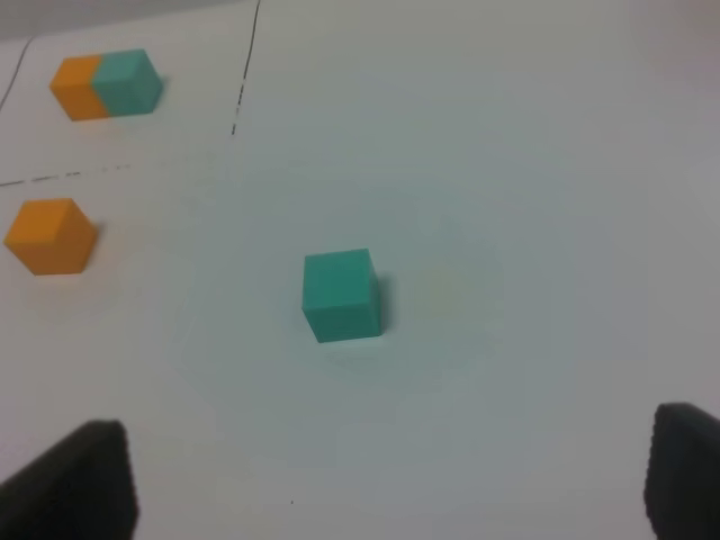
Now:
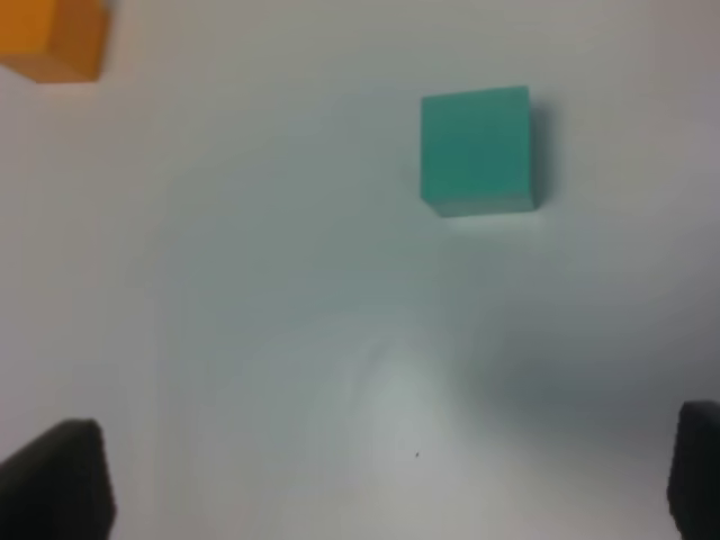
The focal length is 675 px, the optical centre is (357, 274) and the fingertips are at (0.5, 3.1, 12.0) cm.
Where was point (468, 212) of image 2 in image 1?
[335, 333]
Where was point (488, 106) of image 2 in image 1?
[345, 259]
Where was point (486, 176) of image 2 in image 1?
[343, 294]
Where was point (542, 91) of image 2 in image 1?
[384, 269]
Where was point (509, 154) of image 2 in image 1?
[357, 282]
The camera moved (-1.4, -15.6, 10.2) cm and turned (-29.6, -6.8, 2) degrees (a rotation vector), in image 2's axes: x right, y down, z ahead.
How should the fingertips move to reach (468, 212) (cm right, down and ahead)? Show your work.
Match in image 1: (335, 333)
Lens distortion: small
With the camera's turn undone = (335, 333) rotated by (29.6, 6.8, -2) degrees = (415, -37)
Parallax in y = -37 - 212 = -249 px
Pixels from centre = -37 - 274 = -311 px
Depth = (focal length · move down - pixels from centre · move ahead) / parallax = (675 · (-15.6) - (-311) · 10.2) / (-249) = (-10530 - (-3172.2)) / (-249) = -7357.8 / (-249) = 29.5 cm
Right of the camera = (x - centre x) · depth / focal length = (468 - 357) · 29.5 / 675 = 4.9 cm
Down from the camera = (y - centre y) · depth / focal length = (212 - 274) · 29.5 / 675 = -2.7 cm
Offset = (right, down, depth) - fingertips = (4.9, -2.7, 29.5) - (0.5, 3.1, 12.0) = (4.4, -5.8, 17.5) cm
Between the fingers? no
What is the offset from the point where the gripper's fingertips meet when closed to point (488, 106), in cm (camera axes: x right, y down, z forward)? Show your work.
Match in image 1: (345, 259)
Lens distortion: small
With the camera's turn undone = (345, 259) rotated by (29.6, 6.8, -2) degrees = (424, -132)
Parallax in y = -132 - 106 = -238 px
Pixels from centre = -132 - 274 = -406 px
Depth = (focal length · move down - pixels from centre · move ahead) / parallax = (675 · (-15.6) - (-406) · 10.2) / (-238) = (-10530 - (-4141.2)) / (-238) = -6388.8 / (-238) = 26.8 cm
Right of the camera = (x - centre x) · depth / focal length = (488 - 357) · 26.8 / 675 = 5.2 cm
Down from the camera = (y - centre y) · depth / focal length = (106 - 274) · 26.8 / 675 = -6.7 cm
Offset = (right, down, depth) - fingertips = (5.2, -6.7, 26.8) - (0.5, 3.1, 12.0) = (4.7, -9.8, 14.8) cm
Between the fingers? no
